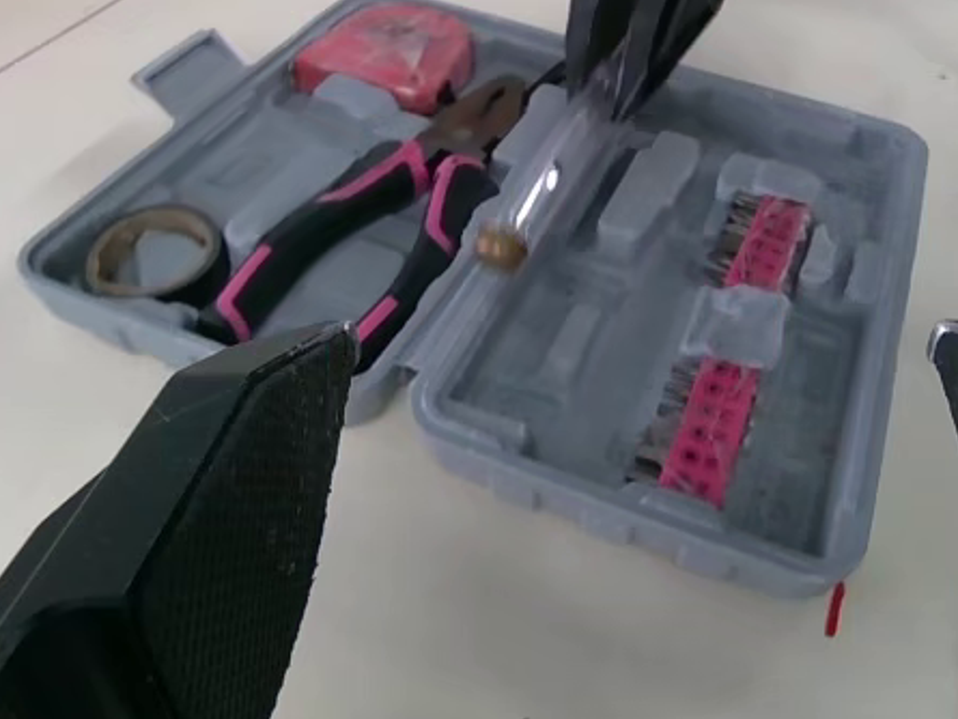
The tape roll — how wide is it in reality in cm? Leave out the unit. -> 4.1
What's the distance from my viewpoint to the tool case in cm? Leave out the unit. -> 24.5
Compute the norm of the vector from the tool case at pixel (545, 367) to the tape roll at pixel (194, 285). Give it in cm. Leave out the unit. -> 10.8
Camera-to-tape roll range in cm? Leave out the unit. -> 25.4
